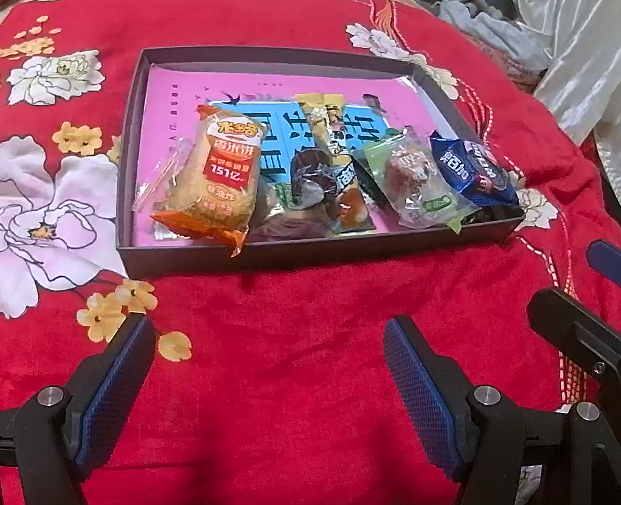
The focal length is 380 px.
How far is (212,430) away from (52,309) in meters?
0.107

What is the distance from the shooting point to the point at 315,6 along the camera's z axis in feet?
1.652

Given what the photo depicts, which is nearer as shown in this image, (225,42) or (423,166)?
(423,166)

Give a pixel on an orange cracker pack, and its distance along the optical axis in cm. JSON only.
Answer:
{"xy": [220, 184], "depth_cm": 19.2}

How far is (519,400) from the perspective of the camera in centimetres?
21.9

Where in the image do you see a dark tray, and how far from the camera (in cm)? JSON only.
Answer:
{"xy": [317, 251], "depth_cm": 22.1}

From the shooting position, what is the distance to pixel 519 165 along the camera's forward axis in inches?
14.27

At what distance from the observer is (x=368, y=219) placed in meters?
0.252

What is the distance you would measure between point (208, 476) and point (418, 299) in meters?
0.169

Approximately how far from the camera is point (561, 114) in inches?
47.18

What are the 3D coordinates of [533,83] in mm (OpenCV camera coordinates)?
(939, -661, 1230)

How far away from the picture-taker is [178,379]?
0.179m

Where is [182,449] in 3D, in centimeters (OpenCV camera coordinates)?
(-6.0, 9.9, 16.0)

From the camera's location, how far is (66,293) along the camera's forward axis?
0.173 metres

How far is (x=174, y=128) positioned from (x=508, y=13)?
1.864 meters

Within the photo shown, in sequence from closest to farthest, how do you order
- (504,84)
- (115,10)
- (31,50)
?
(31,50) → (115,10) → (504,84)

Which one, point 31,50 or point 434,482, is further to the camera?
point 31,50

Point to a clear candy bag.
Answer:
[415, 184]

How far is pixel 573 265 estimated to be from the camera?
30.4 centimetres

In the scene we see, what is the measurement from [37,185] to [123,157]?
83 millimetres
